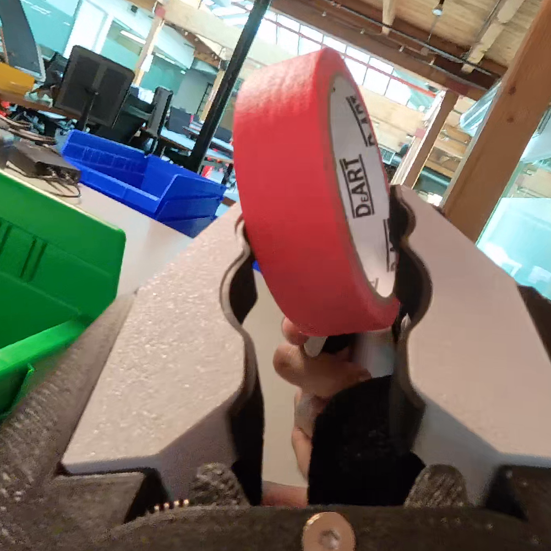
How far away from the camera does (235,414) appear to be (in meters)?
0.073

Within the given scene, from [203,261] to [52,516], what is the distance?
5.4cm

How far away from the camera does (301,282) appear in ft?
0.386

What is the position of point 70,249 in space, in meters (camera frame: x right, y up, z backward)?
(-0.116, 0.017, -0.272)

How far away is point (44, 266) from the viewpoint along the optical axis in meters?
0.275

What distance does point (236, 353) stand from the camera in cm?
8.1

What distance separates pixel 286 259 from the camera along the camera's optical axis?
0.115m

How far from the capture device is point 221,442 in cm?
7.2

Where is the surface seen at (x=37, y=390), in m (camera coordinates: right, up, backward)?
(-0.038, -0.018, -0.080)

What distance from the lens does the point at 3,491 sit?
0.219ft

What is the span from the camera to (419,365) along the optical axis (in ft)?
0.244

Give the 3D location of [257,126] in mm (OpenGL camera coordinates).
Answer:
(-4, 38, -110)

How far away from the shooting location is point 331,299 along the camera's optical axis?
0.119 metres
